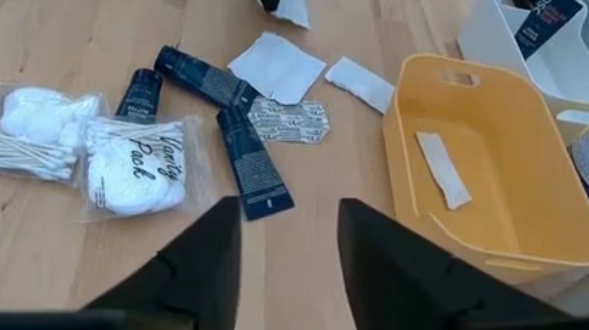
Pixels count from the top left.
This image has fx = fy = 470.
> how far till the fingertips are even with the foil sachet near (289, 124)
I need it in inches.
The approach depth from the fingertips to the foil sachet near (289, 124) is about 13.5 inches.
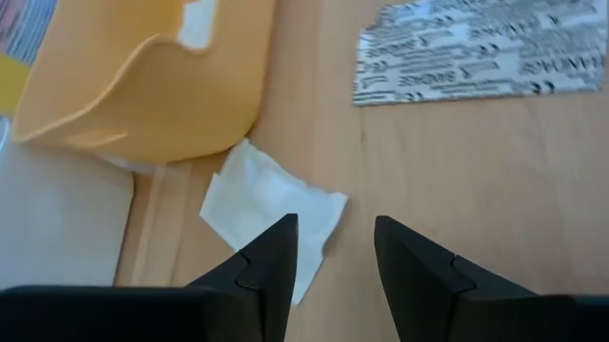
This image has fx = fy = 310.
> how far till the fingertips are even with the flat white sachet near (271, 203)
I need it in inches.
The approach depth from the fingertips to the flat white sachet near (271, 203) is about 2.0 inches.
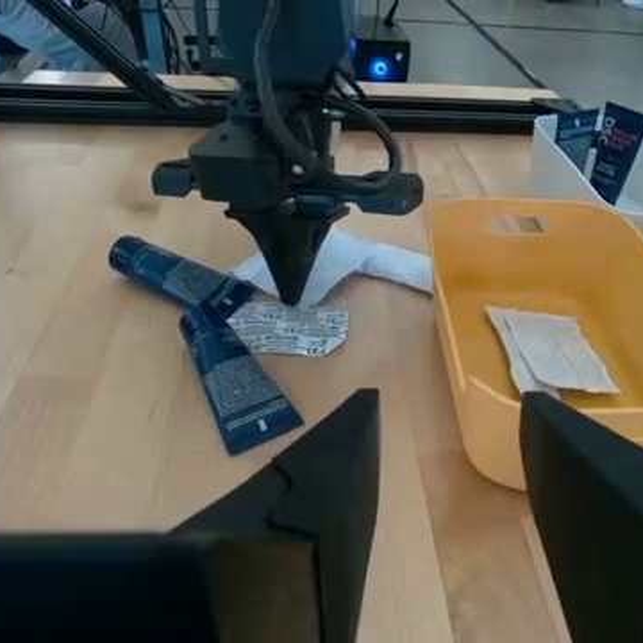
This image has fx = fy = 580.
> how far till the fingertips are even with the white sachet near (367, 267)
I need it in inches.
The approach depth from the fingertips to the white sachet near (367, 267) is about 14.1 inches.
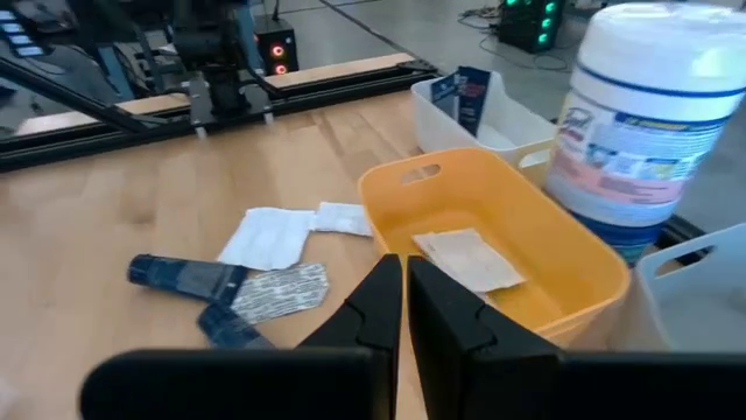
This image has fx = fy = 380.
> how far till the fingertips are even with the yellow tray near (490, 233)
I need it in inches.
The approach depth from the fingertips to the yellow tray near (490, 233) is about 10.2 inches.
